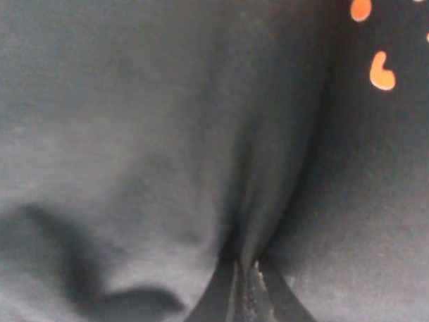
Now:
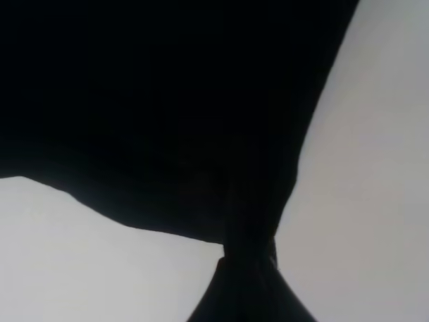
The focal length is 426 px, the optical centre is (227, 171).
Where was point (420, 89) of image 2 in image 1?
out of view
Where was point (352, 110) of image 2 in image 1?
out of view
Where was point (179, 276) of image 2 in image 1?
out of view
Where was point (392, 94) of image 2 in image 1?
out of view
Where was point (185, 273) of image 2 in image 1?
out of view
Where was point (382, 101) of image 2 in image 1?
out of view
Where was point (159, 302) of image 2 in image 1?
out of view
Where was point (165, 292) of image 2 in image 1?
out of view
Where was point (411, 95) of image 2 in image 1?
out of view
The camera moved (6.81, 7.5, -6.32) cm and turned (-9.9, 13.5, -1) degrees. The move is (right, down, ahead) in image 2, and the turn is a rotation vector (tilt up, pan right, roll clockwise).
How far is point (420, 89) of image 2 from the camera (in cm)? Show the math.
In image 1: out of view, so can't triangulate
Estimated depth ≈ 24.1 cm
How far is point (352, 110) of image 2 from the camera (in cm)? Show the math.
In image 1: out of view, so can't triangulate
Estimated depth ≈ 24.3 cm
